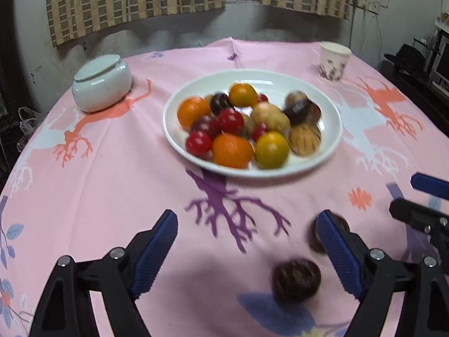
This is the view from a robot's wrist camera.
> What depth would a depth sensor at the camera report for the red tomato?
[A] 21 centimeters [B] 11 centimeters [C] 40 centimeters
[A]
> What depth would a depth sensor at the camera report for the bench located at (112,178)?
[A] 10 centimeters [B] 22 centimeters [C] 48 centimeters [D] 5 centimeters
[B]
> What depth would a depth sensor at the camera report for the white plate?
[A] 4 centimeters [B] 9 centimeters [C] 20 centimeters [D] 43 centimeters
[C]
